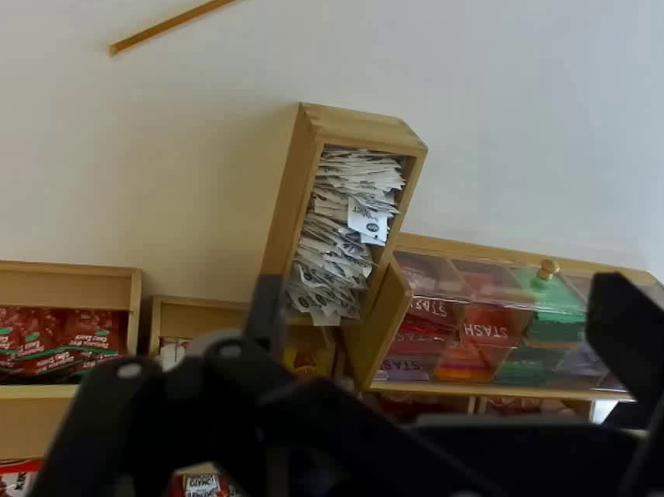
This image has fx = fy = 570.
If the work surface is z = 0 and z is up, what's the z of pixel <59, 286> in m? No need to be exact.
0.03
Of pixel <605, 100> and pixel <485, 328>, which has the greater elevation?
pixel <485, 328>
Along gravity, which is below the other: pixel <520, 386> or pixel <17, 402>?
pixel <520, 386>
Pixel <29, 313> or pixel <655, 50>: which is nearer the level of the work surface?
pixel <655, 50>
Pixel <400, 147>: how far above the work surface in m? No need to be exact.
0.06
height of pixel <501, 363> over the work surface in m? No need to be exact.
0.08
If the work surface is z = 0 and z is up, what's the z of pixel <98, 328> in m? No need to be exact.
0.06
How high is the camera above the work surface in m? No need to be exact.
0.42
